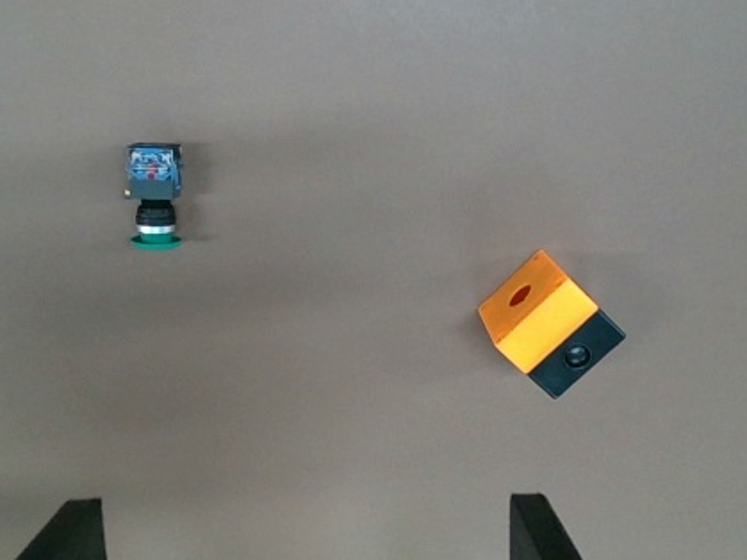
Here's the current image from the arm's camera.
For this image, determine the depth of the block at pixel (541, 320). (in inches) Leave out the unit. 19.2
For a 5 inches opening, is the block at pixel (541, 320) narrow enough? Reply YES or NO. YES
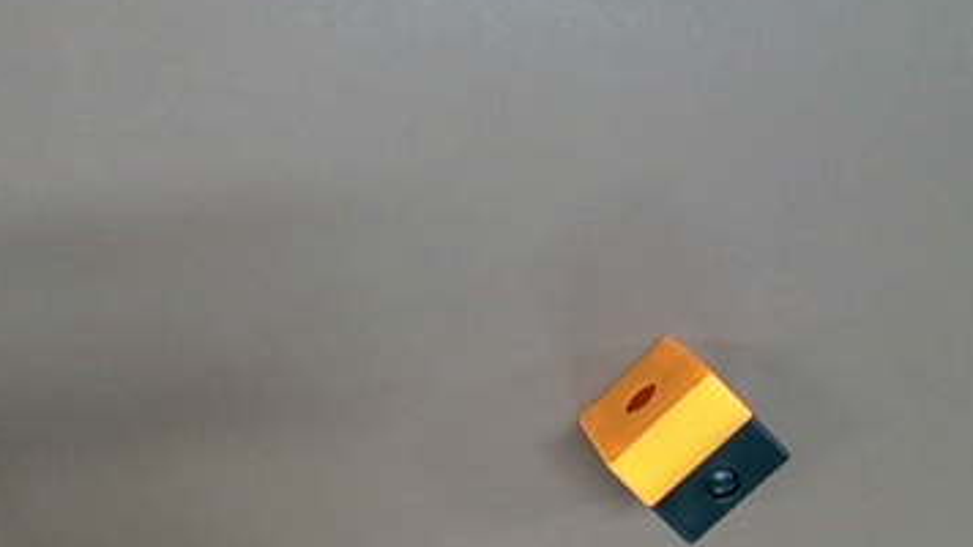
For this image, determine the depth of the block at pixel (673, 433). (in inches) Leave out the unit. 21.1
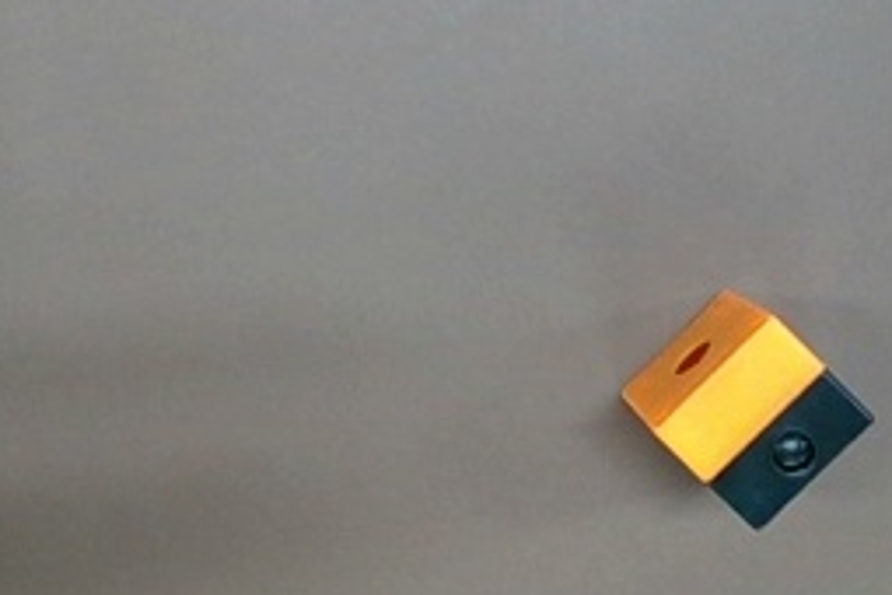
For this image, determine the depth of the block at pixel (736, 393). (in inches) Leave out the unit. 22.6
